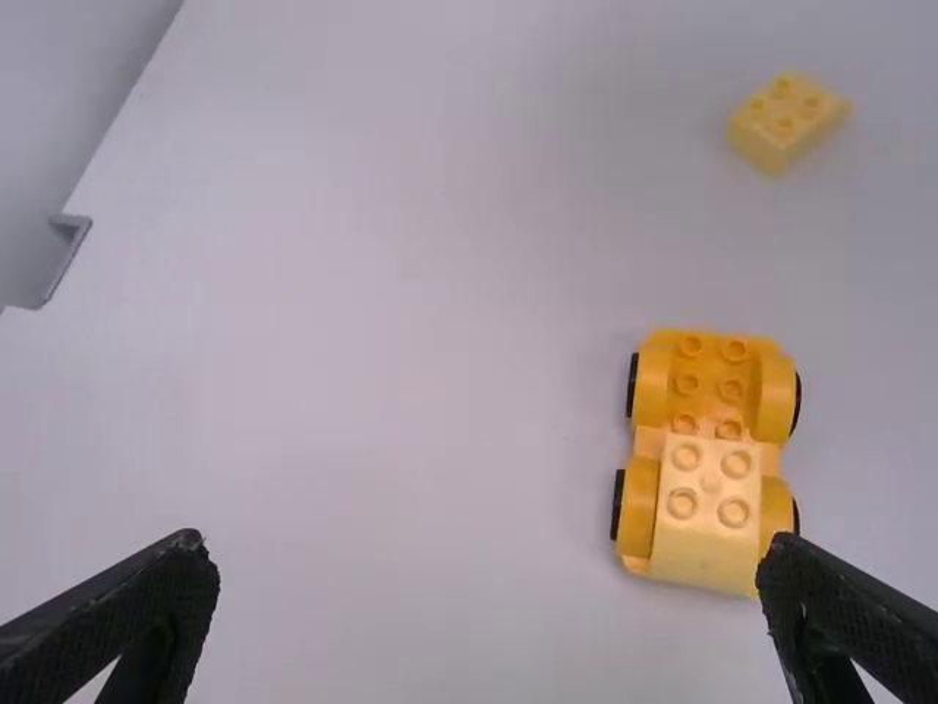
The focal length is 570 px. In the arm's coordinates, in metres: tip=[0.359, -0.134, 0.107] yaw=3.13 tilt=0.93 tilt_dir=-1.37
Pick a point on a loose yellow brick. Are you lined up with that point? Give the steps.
Loose yellow brick: at (789, 121)
Where the gripper would land, going straight down: (584, 599)
Offset right in the picture ≈ 0.109 m
Offset up in the picture ≈ 0.195 m
Picture right, in the arm's axes = (cos(yaw), sin(yaw)) = (cos(3.13), sin(3.13)) = (-1.000, 0.012)
Picture up, in the arm's axes = (-sin(yaw), cos(yaw)) = (-0.012, -1.000)
Move = offset right × picture right + offset up × picture up = 0.109 × (-1.000, 0.012) + 0.195 × (-0.012, -1.000) = (-0.111, -0.194) m
Target = tip + move = (0.359, -0.134) + (-0.111, -0.194) = (0.248, -0.328) m
Distance to move = √((-0.111)² + (-0.194)²) = 0.224 m
Lined up (within 0.02 m)? 0.224 ≥ 0.02, so no
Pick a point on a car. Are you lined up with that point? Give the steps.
Car: at (707, 462)
Where the gripper would land, going straight down: (584, 599)
Offset right in the picture ≈ 0.048 m
Offset up in the picture ≈ 0.041 m
Picture right, in the arm's axes = (cos(yaw), sin(yaw)) = (cos(3.13), sin(3.13)) = (-1.000, 0.012)
Picture up, in the arm's axes = (-sin(yaw), cos(yaw)) = (-0.012, -1.000)
Move = offset right × picture right + offset up × picture up = 0.048 × (-1.000, 0.012) + 0.041 × (-0.012, -1.000) = (-0.048, -0.040) m
Target = tip + move = (0.359, -0.134) + (-0.048, -0.040) = (0.311, -0.174) m
Distance to move = √((-0.048)² + (-0.040)²) = 0.062 m
Lined up (within 0.02 m)? 0.062 ≥ 0.02, so no
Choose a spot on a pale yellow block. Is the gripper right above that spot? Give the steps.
Pale yellow block: at (707, 506)
Where the gripper would land, going straight down: (584, 599)
Offset right in the picture ≈ 0.046 m
Offset up in the picture ≈ 0.027 m
Picture right, in the arm's axes = (cos(yaw), sin(yaw)) = (cos(3.13), sin(3.13)) = (-1.000, 0.012)
Picture up, in the arm's axes = (-sin(yaw), cos(yaw)) = (-0.012, -1.000)
Move = offset right × picture right + offset up × picture up = 0.046 × (-1.000, 0.012) + 0.027 × (-0.012, -1.000) = (-0.046, -0.026) m
Target = tip + move = (0.359, -0.134) + (-0.046, -0.026) = (0.313, -0.160) m
Distance to move = √((-0.046)² + (-0.026)²) = 0.053 m
Lined up (within 0.02 m)? 0.053 ≥ 0.02, so no
